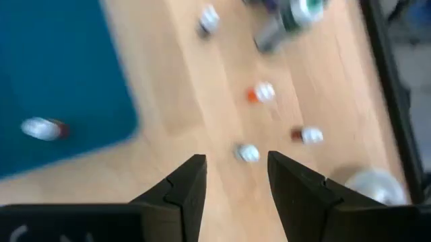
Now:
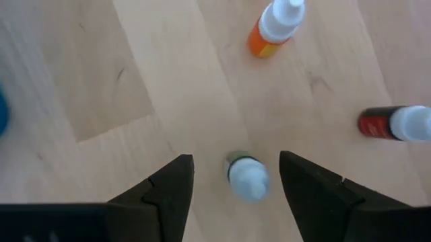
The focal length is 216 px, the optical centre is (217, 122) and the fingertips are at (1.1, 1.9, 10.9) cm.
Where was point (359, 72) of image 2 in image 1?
[292, 111]
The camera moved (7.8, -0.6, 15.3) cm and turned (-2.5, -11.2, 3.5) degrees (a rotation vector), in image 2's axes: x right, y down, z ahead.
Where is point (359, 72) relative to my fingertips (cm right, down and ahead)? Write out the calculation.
Match in image 1: (292, 111)
Lens distortion: small
With the camera's turn undone = (292, 111) rotated by (2.5, 11.2, -3.5) degrees = (343, 94)
Parallax in y = 94 - 72 = 22 px
Pixels from centre = 94 - 122 = -28 px
Depth = (focal length · move down - pixels from centre · move ahead) / parallax = (216 · (-0.6) - (-28) · 15.3) / 22 = (-129.6 - (-428.4)) / 22 = 298.8 / 22 = 13.6 cm
Right of the camera = (x - centre x) · depth / focal length = (359 - 217) · 13.6 / 216 = 8.9 cm
Down from the camera = (y - centre y) · depth / focal length = (72 - 122) · 13.6 / 216 = -3.1 cm
From the fingertips = (right, down, depth) - fingertips = (8.9, -3.1, 13.6) - (1.1, 1.9, 10.9) = (7.8, -5.0, 2.7) cm
Between the fingers? no
